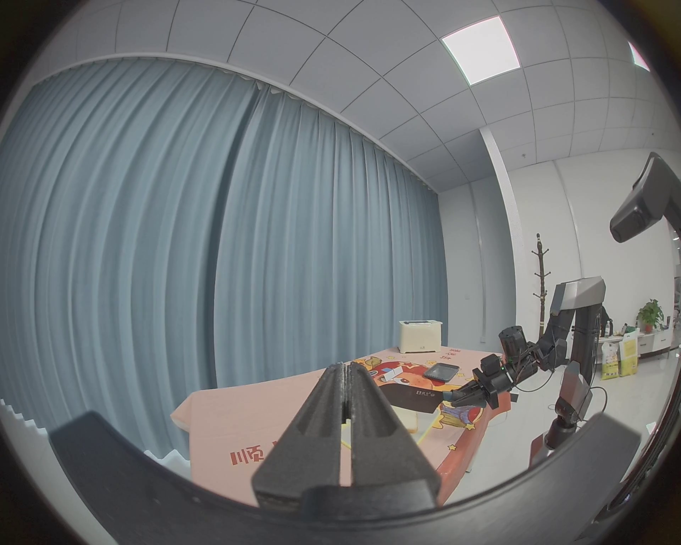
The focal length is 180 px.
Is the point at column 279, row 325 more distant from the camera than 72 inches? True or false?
false

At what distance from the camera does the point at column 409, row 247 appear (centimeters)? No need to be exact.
219 centimeters

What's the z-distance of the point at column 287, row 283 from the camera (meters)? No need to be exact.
1.19 meters

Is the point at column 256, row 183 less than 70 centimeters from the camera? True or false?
false

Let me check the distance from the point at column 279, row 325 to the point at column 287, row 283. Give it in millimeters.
281 millimeters

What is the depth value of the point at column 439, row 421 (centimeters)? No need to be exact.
35 centimeters

